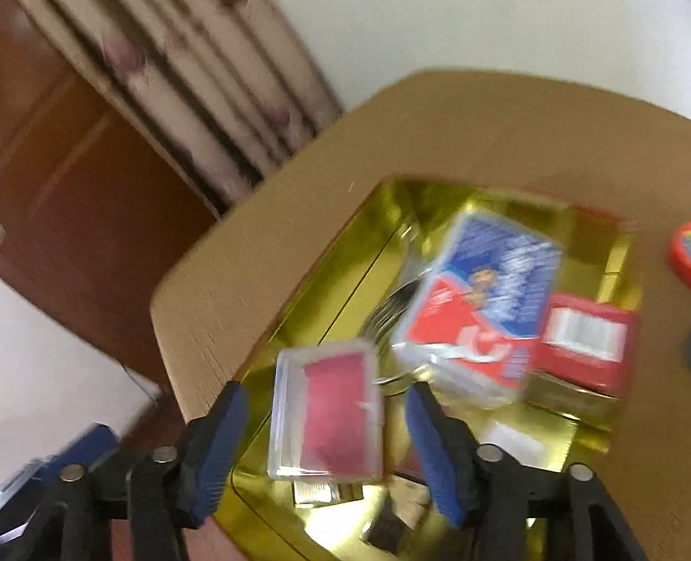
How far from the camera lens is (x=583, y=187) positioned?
247mm

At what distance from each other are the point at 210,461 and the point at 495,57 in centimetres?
57.2

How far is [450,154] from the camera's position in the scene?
13.98 inches

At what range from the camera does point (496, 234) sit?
16.7cm

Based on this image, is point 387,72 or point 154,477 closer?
point 154,477

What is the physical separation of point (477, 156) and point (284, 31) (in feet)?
2.085

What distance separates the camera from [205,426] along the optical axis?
81mm

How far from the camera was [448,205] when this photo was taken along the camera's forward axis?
0.222 metres

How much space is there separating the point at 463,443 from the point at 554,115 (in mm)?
412

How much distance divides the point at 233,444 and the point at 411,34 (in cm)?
63.7

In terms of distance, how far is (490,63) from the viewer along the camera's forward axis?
0.410 metres

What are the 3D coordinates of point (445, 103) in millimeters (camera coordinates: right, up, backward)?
(151, 262, -432)

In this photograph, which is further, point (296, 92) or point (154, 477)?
point (296, 92)

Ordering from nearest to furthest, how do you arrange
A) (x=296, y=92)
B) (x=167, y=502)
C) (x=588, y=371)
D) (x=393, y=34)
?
(x=167, y=502) < (x=588, y=371) < (x=393, y=34) < (x=296, y=92)

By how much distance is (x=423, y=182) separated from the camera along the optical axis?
22.0cm

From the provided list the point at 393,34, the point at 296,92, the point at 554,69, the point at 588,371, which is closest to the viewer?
the point at 588,371

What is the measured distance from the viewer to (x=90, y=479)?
0.054 metres

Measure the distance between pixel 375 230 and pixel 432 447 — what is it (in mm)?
182

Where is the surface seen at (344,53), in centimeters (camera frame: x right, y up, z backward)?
(0.7, 51.0, -62.9)

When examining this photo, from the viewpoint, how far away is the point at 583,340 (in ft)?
0.396

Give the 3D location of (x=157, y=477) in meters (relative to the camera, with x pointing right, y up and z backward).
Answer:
(-0.043, -0.045, -0.058)

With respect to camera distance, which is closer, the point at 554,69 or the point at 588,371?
the point at 588,371

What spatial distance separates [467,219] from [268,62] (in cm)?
72.2
